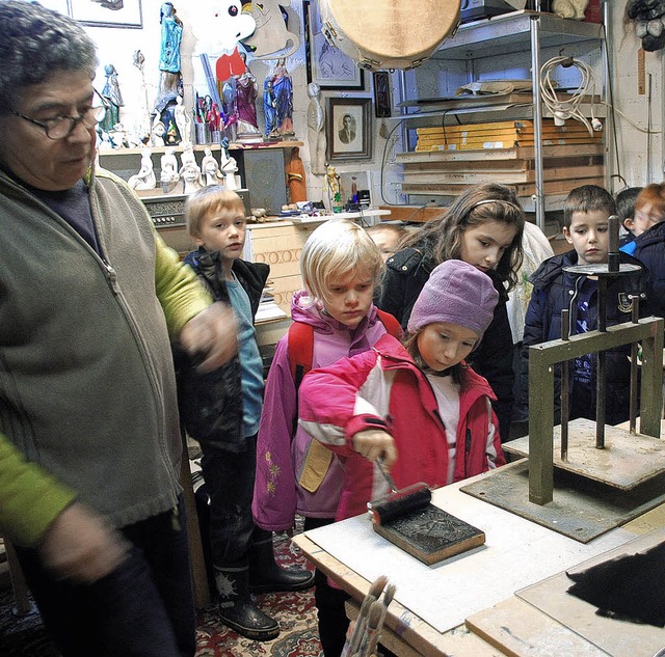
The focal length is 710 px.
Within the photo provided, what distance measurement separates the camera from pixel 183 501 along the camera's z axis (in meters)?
1.41

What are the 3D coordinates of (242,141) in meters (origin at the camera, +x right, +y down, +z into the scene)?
(-0.58, -1.21, 4.60)

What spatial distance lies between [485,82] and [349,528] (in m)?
3.52

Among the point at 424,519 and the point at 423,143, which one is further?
the point at 423,143

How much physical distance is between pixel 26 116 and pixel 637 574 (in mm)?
1171

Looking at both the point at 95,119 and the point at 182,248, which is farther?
the point at 182,248

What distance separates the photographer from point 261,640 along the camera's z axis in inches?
89.7

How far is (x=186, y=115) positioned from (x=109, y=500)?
3.61 meters

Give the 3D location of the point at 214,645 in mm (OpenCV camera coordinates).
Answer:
(-378, 1015, 2271)

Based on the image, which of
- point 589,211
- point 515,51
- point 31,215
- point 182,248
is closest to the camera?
point 31,215

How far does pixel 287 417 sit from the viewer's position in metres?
1.85

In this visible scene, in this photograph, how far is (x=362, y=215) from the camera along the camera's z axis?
4742 mm

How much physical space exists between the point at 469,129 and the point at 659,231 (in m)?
1.71

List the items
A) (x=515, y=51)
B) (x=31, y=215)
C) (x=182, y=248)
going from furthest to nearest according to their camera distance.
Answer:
(x=515, y=51) → (x=182, y=248) → (x=31, y=215)

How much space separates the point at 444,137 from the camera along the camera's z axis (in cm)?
456

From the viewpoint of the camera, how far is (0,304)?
107cm

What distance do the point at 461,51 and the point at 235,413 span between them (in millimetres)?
4518

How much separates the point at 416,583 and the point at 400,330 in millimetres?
984

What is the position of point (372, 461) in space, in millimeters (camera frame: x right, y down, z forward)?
(79, 264, 1406)

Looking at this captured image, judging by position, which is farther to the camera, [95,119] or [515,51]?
[515,51]

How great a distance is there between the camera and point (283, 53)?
468 cm

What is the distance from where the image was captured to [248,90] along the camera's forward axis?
458cm

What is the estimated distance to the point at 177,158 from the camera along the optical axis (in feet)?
14.5
